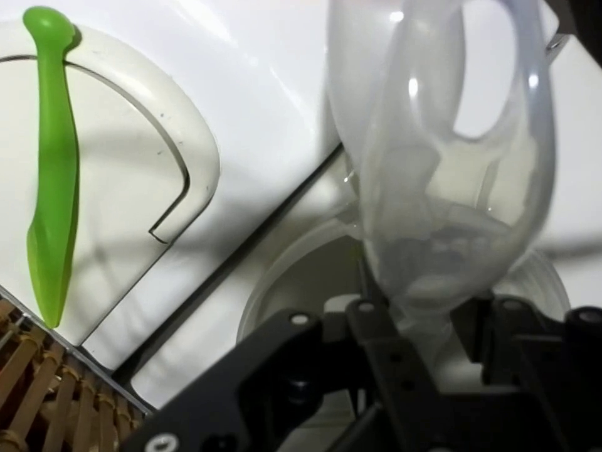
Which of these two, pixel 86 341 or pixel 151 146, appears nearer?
pixel 151 146

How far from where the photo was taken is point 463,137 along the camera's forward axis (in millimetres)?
262

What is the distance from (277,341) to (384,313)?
31mm

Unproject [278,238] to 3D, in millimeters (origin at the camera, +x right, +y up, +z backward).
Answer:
(-13, -7, -264)

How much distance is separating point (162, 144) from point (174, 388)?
17.2 centimetres

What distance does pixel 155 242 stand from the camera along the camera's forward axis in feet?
0.830

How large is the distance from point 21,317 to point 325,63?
0.222 metres

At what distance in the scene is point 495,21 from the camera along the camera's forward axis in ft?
0.857

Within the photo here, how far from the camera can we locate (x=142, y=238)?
252 millimetres

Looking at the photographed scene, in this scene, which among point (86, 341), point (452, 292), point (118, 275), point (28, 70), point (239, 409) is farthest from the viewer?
point (86, 341)

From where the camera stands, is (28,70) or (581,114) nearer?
(28,70)

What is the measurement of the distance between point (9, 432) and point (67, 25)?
17.6 centimetres

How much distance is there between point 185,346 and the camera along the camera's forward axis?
300 millimetres

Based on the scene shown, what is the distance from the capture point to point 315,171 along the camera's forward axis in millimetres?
249

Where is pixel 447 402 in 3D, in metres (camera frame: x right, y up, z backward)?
(0.027, -0.033, -0.083)

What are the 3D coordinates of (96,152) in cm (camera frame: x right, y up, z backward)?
(-9.8, 3.5, -22.9)

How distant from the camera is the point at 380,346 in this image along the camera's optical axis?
0.326 ft

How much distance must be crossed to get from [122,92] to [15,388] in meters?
0.154

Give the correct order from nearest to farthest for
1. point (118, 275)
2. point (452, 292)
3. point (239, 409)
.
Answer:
point (239, 409) → point (452, 292) → point (118, 275)

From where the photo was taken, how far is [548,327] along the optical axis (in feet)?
0.378

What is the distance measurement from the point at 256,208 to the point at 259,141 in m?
0.036

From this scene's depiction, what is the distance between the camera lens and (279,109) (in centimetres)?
23.3
